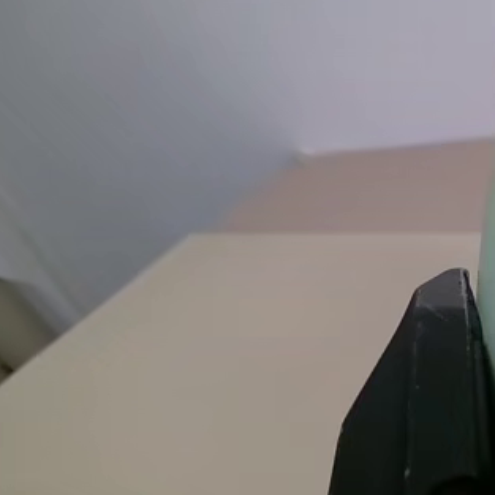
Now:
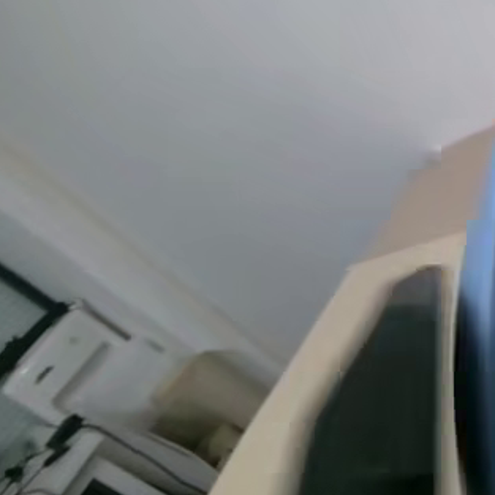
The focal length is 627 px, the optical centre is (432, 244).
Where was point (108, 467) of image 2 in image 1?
out of view
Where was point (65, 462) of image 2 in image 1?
out of view
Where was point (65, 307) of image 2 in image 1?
out of view
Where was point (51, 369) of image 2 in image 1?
out of view
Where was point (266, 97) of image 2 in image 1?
[155, 46]
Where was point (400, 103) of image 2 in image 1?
[285, 99]
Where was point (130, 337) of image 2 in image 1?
out of view
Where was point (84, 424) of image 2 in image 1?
out of view
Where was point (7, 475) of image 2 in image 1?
out of view
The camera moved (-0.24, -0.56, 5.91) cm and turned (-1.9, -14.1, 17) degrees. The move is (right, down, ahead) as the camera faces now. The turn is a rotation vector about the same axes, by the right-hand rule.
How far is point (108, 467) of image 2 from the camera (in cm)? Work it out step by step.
In image 1: out of view, so can't triangulate
Depth ~ 112.8 cm
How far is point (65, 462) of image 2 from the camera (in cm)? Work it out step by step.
In image 1: out of view, so can't triangulate
Depth ~ 110.6 cm
